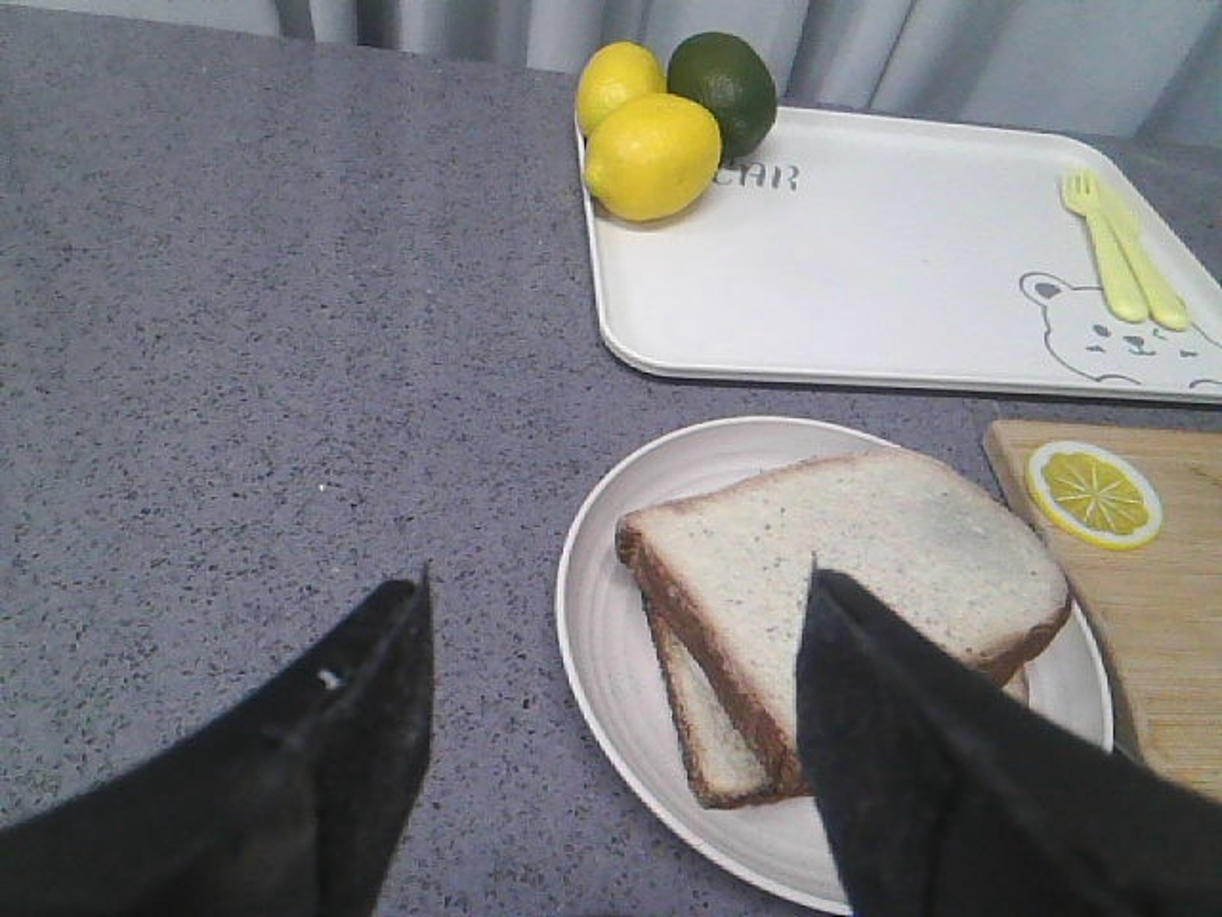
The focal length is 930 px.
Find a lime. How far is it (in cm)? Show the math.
Pixel: (715, 67)
Edges: (685, 39), (765, 132)
Apparent size = √((765 - 685)² + (132 - 39)²) = 123 px
Actual size ≈ 7.5 cm
Distance = focal length × actual size / apparent size = 930 × 7.5 / 123 = 56.7 cm
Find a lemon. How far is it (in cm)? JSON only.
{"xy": [1079, 482], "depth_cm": 41.4}
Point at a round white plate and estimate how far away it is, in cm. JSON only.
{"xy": [774, 845], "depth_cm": 29.8}
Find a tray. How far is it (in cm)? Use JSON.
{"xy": [888, 253], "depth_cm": 55.4}
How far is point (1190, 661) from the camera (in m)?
0.36
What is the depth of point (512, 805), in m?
0.30
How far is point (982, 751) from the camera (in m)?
0.08
